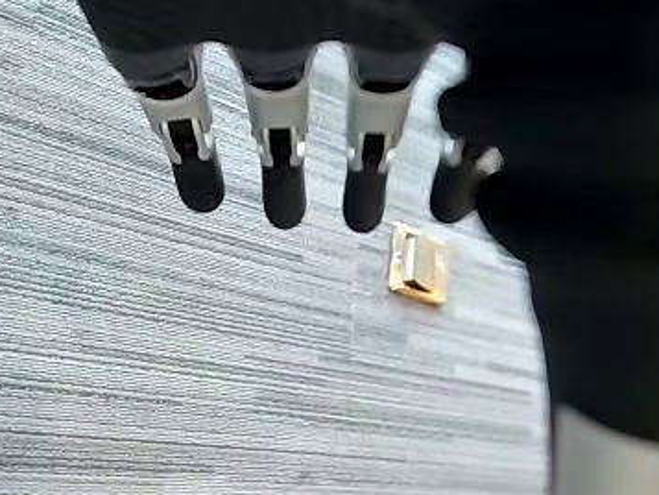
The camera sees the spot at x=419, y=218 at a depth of 86.9 centimeters.
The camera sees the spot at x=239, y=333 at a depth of 69.3 centimeters.
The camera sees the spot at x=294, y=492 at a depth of 68.0 centimeters.
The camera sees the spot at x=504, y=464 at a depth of 85.8 centimeters.
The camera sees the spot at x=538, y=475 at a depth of 89.2 centimeters.
